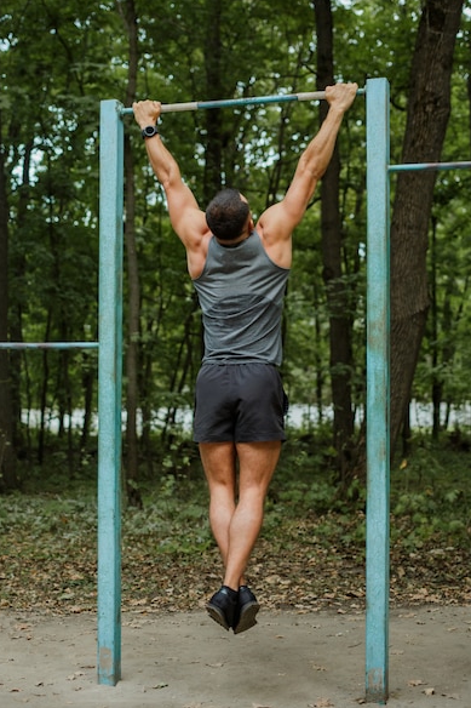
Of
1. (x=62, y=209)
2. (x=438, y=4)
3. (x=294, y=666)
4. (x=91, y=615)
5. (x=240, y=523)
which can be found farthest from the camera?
(x=62, y=209)

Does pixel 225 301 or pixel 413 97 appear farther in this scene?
pixel 413 97

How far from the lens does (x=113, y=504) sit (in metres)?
4.91

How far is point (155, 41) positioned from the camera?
1404 centimetres

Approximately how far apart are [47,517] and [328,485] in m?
3.32

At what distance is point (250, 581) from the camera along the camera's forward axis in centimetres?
783

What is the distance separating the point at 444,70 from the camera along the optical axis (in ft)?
28.6

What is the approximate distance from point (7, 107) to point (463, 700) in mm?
9487

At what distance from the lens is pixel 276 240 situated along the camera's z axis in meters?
4.65

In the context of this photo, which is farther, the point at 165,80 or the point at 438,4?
the point at 165,80

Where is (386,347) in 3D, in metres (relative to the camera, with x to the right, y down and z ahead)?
(0.71, -0.03, 4.63)

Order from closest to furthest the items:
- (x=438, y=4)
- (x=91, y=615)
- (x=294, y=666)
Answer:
(x=294, y=666)
(x=91, y=615)
(x=438, y=4)

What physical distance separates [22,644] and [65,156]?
10857mm

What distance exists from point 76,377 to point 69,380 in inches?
47.4

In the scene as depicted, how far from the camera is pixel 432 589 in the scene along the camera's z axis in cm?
743

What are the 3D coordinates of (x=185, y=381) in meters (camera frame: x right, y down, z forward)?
(-1.01, 0.55, 20.02)

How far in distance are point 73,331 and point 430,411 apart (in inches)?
443

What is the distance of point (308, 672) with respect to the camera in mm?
5164

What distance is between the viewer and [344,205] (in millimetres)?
20181

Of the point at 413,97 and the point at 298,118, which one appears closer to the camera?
the point at 413,97

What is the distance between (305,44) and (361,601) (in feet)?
38.9

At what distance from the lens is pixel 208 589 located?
7.58 m

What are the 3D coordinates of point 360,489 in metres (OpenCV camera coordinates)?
(1.26, 1.36, 9.93)
